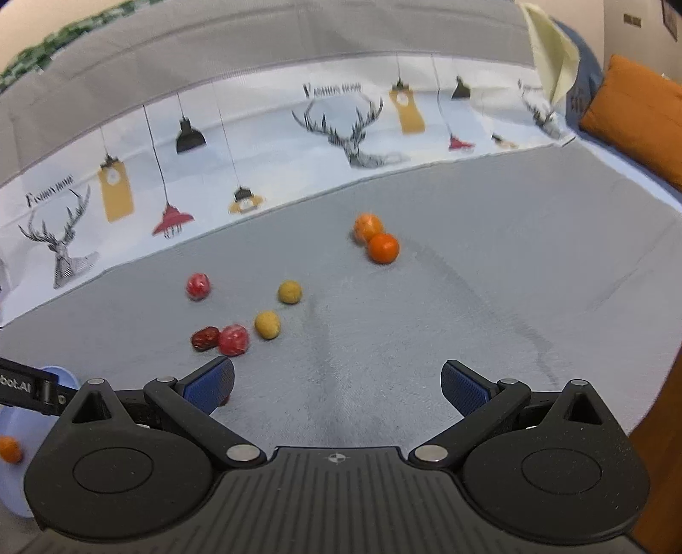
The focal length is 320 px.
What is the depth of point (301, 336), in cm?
31.0
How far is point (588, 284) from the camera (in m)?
0.312
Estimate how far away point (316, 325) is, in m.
0.318
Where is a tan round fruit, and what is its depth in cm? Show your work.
Position in the image: (266, 324)
Opposite edges: (263, 312), (272, 338)
Span in the image = √((272 − 263)² + (338 − 312)²) = 28 px
Real span ≈ 2.8 cm
Depth = focal length × real span ÷ span in the image = 320 × 2.8 ÷ 28 = 32.0 cm
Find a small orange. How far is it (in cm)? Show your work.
Position in the image: (382, 249)
Opposite edges: (367, 248), (399, 248)
Span in the image = 399 − 367 = 32 px
Real span ≈ 3.8 cm
Depth = focal length × real span ÷ span in the image = 320 × 3.8 ÷ 32 = 38.0 cm
